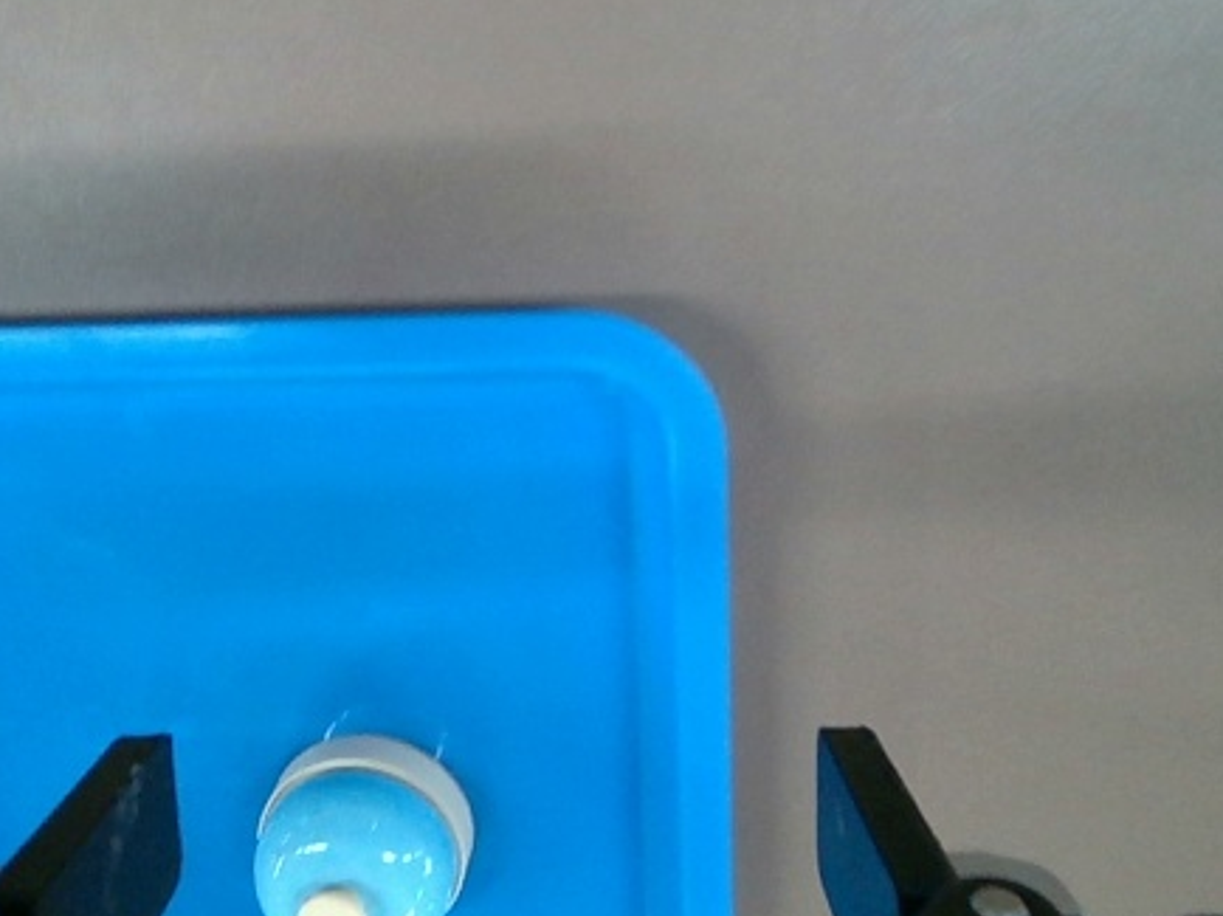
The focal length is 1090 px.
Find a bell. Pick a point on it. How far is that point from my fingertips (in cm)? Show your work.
Where the fingertips would meet: at (496, 751), depth ≈ 16.4 cm
Bell: at (359, 861), depth ≈ 29.7 cm
Ahead = object depth - fingertip depth = 29.7 - 16.4 = 13.3 cm
Right of the fingertips ≈ -4.6 cm
Down from the fingertips ≈ 7.9 cm
Straight-line distance = √(ahead² + right² + down²) = √(13.3² + (-4.6)² + 7.9²) = 16.1 cm
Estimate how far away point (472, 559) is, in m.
0.311
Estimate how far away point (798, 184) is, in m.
0.283
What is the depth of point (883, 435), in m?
0.295
